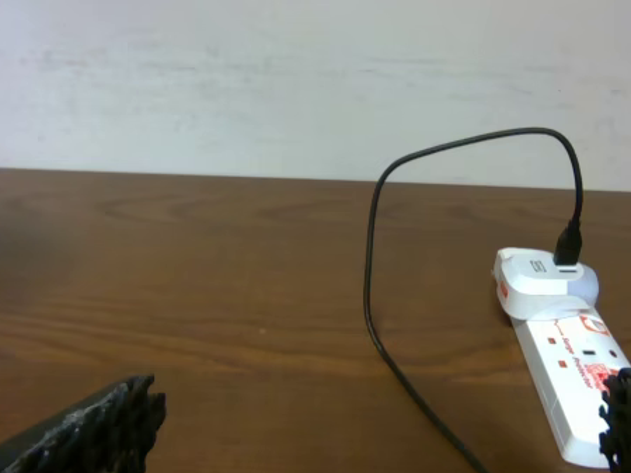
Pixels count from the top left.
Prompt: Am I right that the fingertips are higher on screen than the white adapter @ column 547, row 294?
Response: No.

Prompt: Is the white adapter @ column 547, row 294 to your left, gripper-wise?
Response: No.

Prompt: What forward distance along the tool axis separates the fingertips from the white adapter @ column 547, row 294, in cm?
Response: Around 21.4 centimeters.

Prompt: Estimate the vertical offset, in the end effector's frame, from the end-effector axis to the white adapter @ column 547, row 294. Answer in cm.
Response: 9.3 centimeters down.

